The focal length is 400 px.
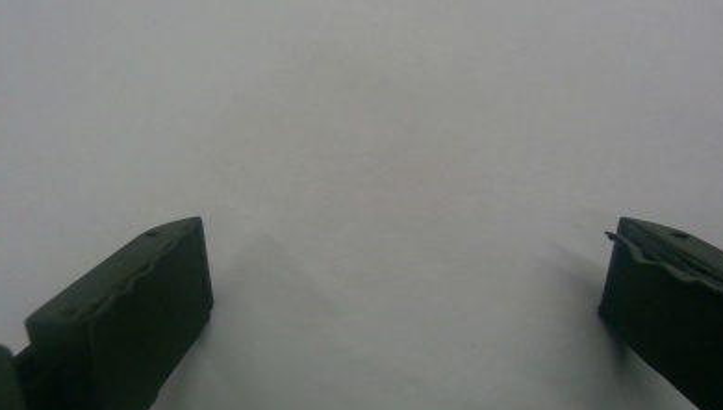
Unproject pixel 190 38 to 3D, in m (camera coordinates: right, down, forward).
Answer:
(-0.058, -0.057, 0.138)

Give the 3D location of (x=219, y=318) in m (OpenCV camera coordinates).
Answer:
(-0.033, 0.027, 0.095)

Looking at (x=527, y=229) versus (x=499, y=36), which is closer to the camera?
(x=527, y=229)

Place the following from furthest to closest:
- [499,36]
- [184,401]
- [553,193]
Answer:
[499,36] → [553,193] → [184,401]

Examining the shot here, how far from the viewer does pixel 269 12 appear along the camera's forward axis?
0.144 metres

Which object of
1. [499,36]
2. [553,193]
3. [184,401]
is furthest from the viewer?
[499,36]

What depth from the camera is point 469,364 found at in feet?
0.295

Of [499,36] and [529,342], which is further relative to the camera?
[499,36]

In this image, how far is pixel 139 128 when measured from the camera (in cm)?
12.0

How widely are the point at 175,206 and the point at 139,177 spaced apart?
0.049ft

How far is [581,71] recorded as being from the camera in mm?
129

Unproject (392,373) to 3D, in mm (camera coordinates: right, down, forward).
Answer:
(7, 38, 89)

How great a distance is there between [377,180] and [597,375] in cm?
7.0

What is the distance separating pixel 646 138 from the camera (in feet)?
0.383

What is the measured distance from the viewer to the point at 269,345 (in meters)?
0.092

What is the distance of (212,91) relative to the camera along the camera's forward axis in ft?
0.416

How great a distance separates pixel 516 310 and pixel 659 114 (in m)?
0.080

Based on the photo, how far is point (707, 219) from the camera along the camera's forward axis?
0.105 metres

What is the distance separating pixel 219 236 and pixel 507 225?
0.075m

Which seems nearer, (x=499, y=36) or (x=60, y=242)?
(x=60, y=242)

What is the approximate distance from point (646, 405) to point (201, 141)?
0.129 meters

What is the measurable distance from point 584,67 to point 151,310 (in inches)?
5.49

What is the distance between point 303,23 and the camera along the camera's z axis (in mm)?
141
